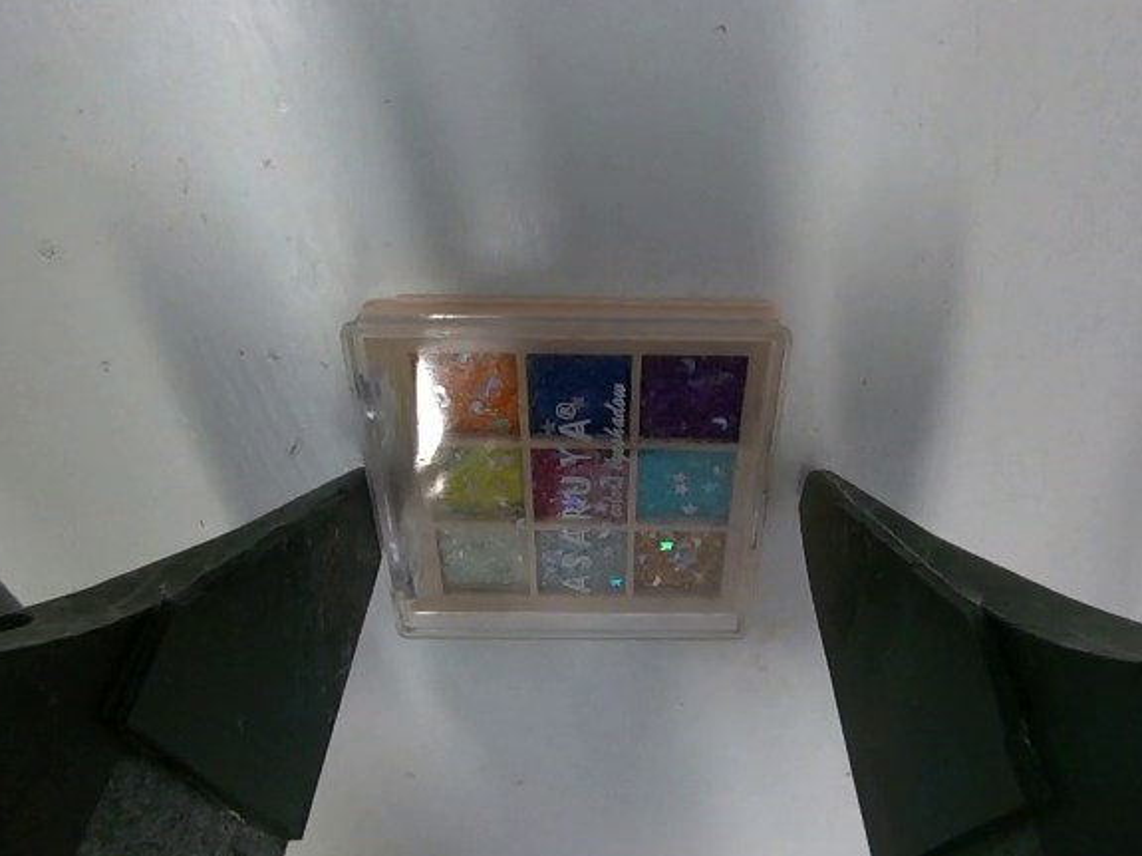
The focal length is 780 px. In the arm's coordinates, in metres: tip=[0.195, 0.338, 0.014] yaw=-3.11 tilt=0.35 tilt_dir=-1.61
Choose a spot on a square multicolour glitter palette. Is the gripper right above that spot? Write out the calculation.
Square multicolour glitter palette: at (567, 451)
Spot straight below the gripper: (590, 487)
Error right in the image ≈ -0.005 m
Error up in the image ≈ 0.012 m
Image right, in the arm's axes = (cos(yaw), sin(yaw)) = (cos(-3.11), sin(-3.11)) = (-1.000, -0.032)
Image up, in the arm's axes = (-sin(yaw), cos(yaw)) = (0.032, -1.000)
Move = error right × image right + error up × image up = -0.005 × (-1.000, -0.032) + 0.012 × (0.032, -1.000) = (0.005, -0.012) m
Goal = tip + move = (0.195, 0.338) + (0.005, -0.012) = (0.200, 0.326) m
Distance to move = √(0.005² + (-0.012)²) = 0.013 m
Lined up (within 0.02 m)? 0.013 < 0.02, so yes
